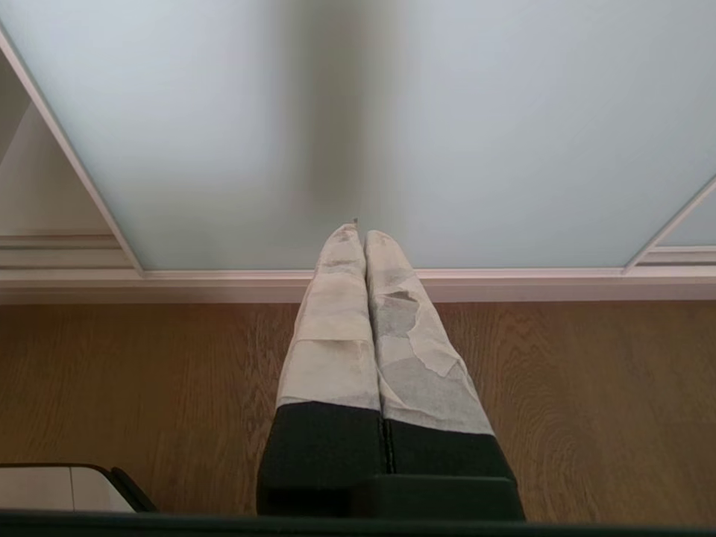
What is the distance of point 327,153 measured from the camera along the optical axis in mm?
593

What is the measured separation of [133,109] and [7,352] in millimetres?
556

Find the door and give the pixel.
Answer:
[357,111]

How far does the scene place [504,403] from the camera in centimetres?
82.6

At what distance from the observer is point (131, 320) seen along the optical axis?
2.751 feet

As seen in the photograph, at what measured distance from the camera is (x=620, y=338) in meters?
0.915

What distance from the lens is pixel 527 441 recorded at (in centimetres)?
79.3

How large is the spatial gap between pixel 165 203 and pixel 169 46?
0.251 meters

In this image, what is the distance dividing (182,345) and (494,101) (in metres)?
0.626

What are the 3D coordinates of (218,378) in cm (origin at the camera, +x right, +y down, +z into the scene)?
(-23.9, 18.7, 79.8)

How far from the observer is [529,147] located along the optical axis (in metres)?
0.609

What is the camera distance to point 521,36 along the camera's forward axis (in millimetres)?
479

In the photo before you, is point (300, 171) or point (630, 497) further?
point (630, 497)

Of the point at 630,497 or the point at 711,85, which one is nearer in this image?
the point at 711,85

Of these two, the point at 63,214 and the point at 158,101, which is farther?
the point at 63,214

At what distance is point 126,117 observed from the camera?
20.56 inches

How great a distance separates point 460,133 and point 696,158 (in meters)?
0.321

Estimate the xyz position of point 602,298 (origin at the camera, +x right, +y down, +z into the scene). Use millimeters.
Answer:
(459, 57, 947)
